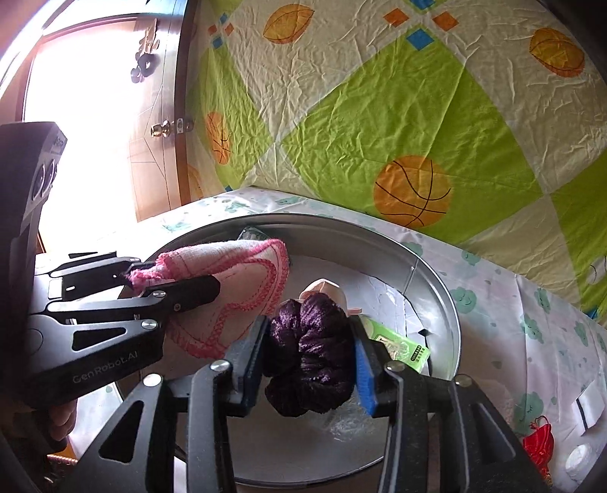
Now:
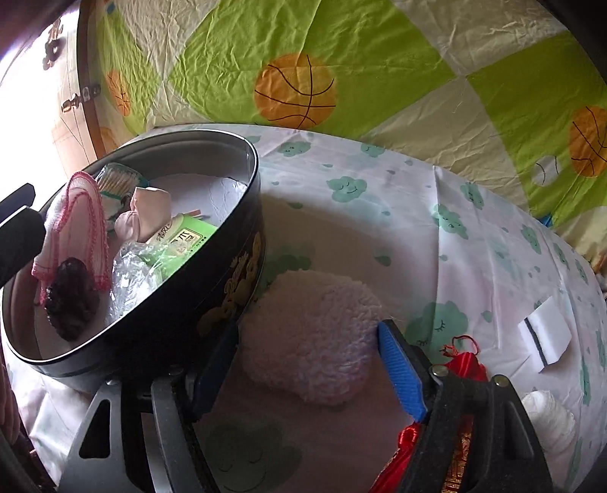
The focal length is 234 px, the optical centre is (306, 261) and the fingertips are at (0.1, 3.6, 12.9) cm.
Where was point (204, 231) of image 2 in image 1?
[396, 340]
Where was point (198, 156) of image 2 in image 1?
[343, 248]
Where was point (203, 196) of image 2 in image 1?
[354, 292]
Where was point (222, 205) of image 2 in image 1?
[378, 307]
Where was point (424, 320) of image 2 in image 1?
[521, 406]
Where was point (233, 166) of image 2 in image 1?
[381, 267]
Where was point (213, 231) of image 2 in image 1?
[406, 342]
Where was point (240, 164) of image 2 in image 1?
[391, 268]
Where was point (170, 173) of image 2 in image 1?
[306, 254]
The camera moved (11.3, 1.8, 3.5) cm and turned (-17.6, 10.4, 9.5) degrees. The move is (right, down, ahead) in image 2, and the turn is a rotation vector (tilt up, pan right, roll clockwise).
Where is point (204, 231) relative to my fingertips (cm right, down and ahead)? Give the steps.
In image 1: (396, 340)
Lens distortion: too large to triangulate
Estimated depth ≈ 14.3 cm
Right of the camera ≈ -6.7 cm
Down from the camera ≈ -1.9 cm
Offset = (right, down, depth) - fingertips = (-6.7, -1.9, 14.3) - (0.1, 3.6, 12.9) = (-6.8, -5.5, 1.4) cm
Would closing now pinch that exact spot? no
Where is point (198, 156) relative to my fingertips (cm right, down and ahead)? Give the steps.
In image 1: (343, 248)
Lens distortion: too large to triangulate
Estimated depth ≈ 22.9 cm
Right of the camera ≈ -12.3 cm
Down from the camera ≈ -12.0 cm
Offset = (right, down, depth) - fingertips = (-12.3, -12.0, 22.9) - (0.1, 3.6, 12.9) = (-12.4, -15.6, 10.0) cm
Would closing now pinch that exact spot? no
